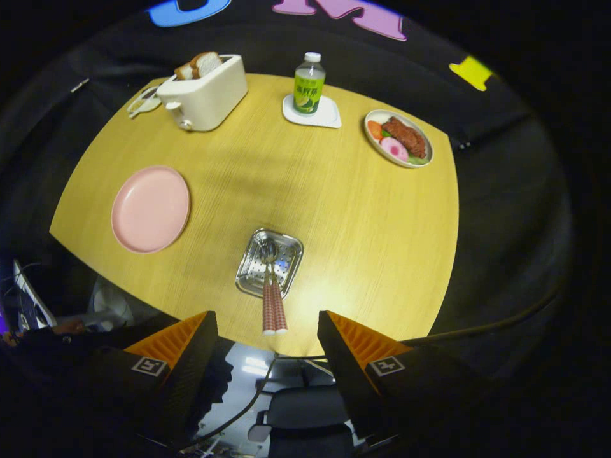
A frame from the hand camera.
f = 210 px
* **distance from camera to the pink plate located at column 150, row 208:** 13 in
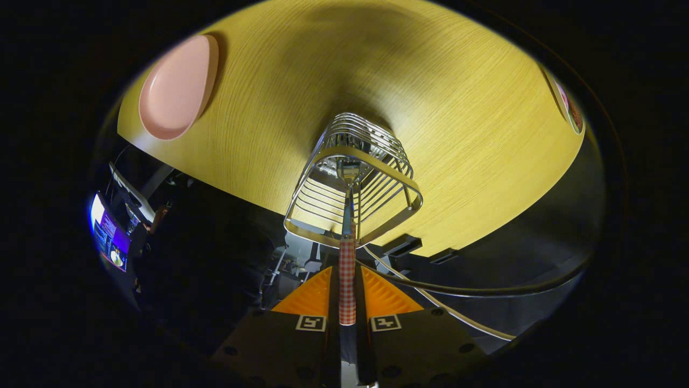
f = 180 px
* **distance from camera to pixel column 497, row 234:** 13 in
